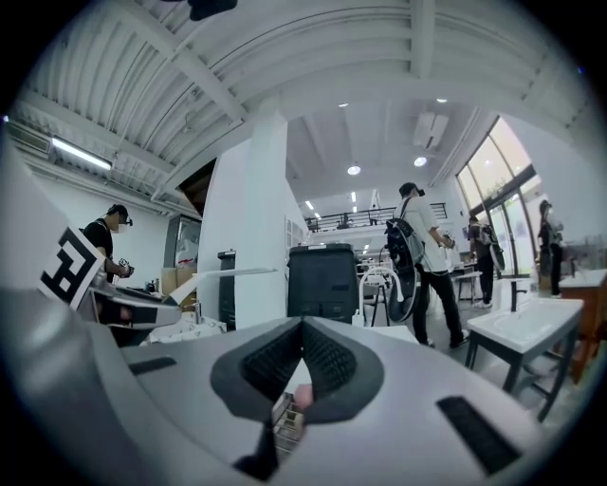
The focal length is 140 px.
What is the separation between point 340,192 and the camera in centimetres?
588.1

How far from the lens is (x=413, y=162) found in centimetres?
445.1

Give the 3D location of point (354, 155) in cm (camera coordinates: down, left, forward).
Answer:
(-335.6, -185.5, 471.8)

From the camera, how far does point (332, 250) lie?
1006mm

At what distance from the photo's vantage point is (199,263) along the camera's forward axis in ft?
4.029

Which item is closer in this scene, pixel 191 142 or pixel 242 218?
pixel 242 218

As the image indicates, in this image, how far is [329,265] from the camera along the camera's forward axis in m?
1.020

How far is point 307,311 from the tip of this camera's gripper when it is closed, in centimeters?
99.2

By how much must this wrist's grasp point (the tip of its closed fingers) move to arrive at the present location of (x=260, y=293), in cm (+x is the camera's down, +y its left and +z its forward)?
(20.0, 22.1, 59.0)

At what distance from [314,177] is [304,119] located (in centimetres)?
261.8

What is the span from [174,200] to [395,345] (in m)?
3.368

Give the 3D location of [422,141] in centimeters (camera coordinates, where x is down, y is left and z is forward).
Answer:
(-358.2, -410.7, 350.1)

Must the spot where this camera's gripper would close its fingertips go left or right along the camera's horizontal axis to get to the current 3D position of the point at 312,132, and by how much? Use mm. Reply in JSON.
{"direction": "right", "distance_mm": 260}

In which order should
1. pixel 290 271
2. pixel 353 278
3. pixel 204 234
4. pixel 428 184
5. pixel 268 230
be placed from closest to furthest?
pixel 268 230
pixel 353 278
pixel 290 271
pixel 204 234
pixel 428 184

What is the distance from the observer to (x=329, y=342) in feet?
0.243

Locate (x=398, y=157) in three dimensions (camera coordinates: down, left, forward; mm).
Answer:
(-3348, -3597, 4403)

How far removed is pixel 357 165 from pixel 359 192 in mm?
1146

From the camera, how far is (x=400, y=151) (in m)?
4.154

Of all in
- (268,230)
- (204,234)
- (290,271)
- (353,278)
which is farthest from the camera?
(204,234)

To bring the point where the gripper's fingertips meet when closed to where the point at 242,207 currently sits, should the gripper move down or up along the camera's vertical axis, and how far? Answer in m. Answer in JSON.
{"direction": "up", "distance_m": 0.307}

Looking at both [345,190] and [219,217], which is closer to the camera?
[219,217]

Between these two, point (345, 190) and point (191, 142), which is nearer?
point (191, 142)

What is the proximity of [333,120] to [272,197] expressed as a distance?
456.0cm

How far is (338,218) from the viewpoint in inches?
242.39

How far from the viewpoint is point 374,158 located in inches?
186.62

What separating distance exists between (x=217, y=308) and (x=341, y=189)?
6.007m

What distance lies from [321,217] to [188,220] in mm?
5192
